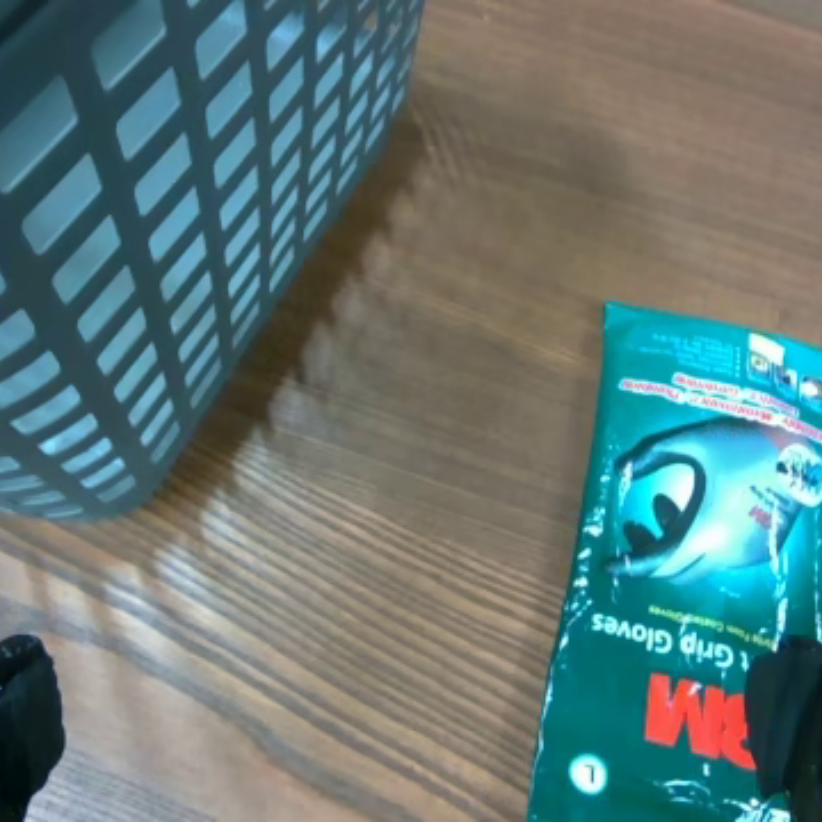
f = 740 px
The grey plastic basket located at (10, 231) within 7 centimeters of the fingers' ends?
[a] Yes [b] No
[b]
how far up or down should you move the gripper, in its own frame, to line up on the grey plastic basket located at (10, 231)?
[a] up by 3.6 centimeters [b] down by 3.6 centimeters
[a]
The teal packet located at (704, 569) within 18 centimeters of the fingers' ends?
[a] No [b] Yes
[a]
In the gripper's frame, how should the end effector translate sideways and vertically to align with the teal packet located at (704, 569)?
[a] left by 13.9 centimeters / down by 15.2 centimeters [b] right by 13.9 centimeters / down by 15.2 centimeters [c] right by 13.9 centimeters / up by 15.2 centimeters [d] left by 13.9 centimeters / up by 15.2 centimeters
[b]
